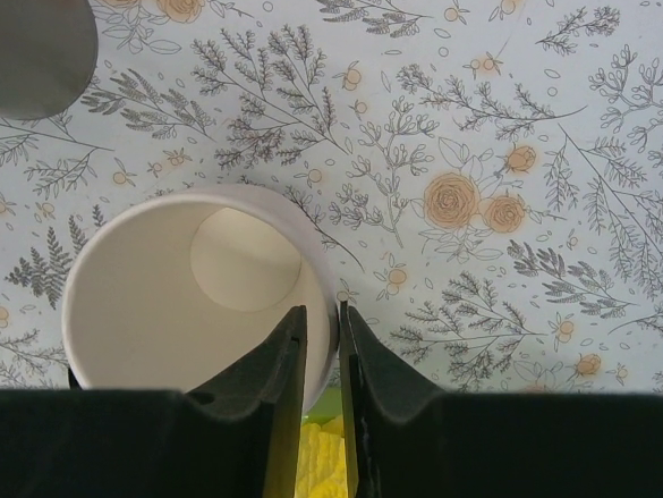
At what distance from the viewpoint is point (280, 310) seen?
0.803ft

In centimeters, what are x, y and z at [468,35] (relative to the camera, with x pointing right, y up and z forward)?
(8.9, 13.9, 29.2)

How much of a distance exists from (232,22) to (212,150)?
8.2 centimetres

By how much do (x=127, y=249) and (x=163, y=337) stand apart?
1.87 inches

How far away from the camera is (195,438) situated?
3.8cm

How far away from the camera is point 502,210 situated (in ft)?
1.045

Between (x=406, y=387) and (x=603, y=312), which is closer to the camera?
(x=406, y=387)

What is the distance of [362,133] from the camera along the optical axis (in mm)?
304

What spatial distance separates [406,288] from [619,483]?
30.2 cm

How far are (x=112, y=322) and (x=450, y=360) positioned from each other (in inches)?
10.22

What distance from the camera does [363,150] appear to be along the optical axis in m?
0.306

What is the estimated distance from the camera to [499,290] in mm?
332

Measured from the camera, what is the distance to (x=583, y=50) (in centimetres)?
29.7

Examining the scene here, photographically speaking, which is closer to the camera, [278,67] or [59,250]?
[278,67]

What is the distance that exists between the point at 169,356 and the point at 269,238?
8.0 centimetres

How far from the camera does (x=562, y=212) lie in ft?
1.051

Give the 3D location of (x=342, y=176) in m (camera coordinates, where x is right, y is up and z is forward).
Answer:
(0.008, 0.050, 0.310)

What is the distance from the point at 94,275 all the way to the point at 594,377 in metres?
0.365

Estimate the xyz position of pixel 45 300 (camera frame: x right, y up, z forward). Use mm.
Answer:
(-211, -38, 322)

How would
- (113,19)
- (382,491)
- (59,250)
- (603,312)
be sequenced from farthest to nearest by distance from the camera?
(603,312) → (59,250) → (113,19) → (382,491)

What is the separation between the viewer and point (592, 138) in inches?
12.18

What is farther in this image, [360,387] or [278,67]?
[278,67]

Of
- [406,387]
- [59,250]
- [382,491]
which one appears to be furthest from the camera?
[59,250]
